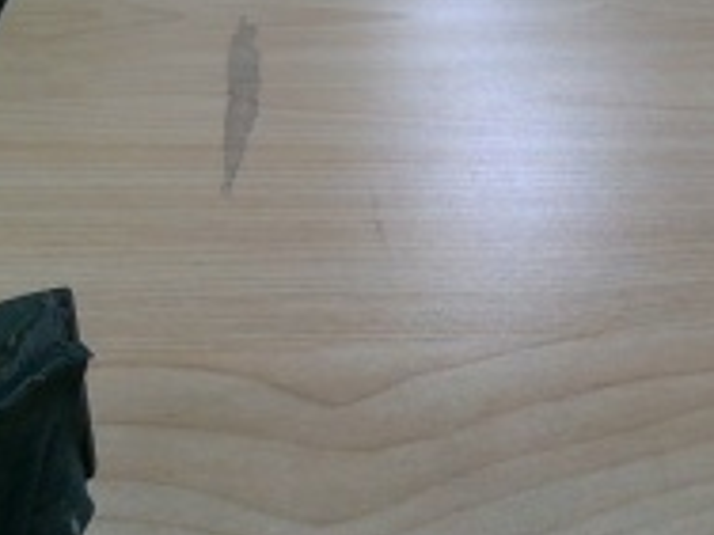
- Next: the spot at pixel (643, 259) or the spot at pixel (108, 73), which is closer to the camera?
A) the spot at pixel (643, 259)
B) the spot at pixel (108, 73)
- A) the spot at pixel (643, 259)
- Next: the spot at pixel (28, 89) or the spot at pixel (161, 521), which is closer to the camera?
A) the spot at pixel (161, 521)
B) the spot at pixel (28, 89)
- A) the spot at pixel (161, 521)
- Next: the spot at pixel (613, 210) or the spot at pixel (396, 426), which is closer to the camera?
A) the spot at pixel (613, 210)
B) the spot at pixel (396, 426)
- B) the spot at pixel (396, 426)
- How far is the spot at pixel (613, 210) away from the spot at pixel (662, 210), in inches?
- 0.5 in
